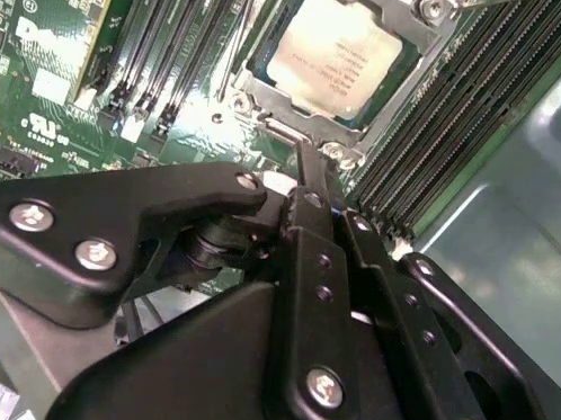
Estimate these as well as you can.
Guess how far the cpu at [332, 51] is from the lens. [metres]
0.174 metres
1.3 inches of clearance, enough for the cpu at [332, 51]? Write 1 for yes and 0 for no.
0
